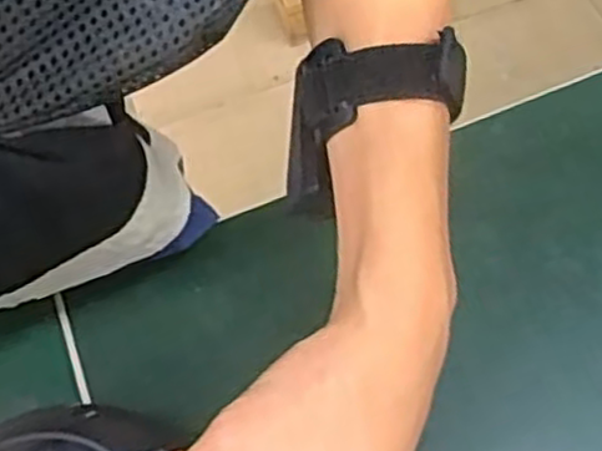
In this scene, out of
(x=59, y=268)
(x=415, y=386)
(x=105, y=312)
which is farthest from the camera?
(x=105, y=312)

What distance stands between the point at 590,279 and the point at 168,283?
0.776ft

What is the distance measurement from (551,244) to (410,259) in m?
0.21

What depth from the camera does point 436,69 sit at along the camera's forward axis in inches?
11.70

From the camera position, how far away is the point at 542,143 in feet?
1.67

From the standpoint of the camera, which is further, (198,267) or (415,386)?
(198,267)

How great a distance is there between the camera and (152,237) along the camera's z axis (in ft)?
1.42

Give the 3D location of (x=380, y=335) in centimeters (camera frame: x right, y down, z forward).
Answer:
(2.8, 3.7, 29.0)

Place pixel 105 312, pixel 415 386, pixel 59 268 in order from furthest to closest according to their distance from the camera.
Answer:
pixel 105 312
pixel 59 268
pixel 415 386

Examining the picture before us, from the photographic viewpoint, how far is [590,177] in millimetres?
488

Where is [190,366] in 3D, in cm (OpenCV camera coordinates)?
(-5.7, 7.4, 46.4)

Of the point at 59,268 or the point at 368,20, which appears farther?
the point at 59,268

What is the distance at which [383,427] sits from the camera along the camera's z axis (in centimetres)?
28.6

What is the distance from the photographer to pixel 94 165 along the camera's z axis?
0.35 meters

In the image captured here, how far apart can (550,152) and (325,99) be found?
0.776ft

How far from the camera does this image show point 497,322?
1.521 feet

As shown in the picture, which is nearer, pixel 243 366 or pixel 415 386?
pixel 415 386

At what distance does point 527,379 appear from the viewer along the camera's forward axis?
1.462ft

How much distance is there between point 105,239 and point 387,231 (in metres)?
0.17

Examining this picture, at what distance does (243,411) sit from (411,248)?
78 millimetres

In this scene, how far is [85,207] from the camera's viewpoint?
1.211 ft

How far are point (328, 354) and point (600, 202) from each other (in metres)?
0.26

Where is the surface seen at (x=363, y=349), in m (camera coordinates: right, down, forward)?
(0.022, 0.042, 0.289)
